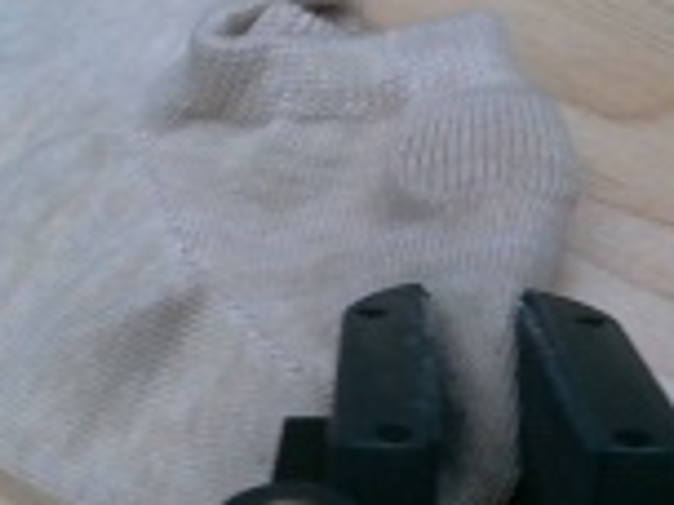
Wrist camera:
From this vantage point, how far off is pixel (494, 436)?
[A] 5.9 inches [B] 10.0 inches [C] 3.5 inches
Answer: C
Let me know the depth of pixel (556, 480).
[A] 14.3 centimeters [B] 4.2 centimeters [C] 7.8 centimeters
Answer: C
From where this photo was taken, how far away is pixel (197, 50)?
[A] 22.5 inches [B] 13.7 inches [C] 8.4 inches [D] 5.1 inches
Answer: D
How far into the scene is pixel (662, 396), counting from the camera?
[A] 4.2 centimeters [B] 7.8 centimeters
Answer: B
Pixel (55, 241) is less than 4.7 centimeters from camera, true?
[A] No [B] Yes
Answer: A
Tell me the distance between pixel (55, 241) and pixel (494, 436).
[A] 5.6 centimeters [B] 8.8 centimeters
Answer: A
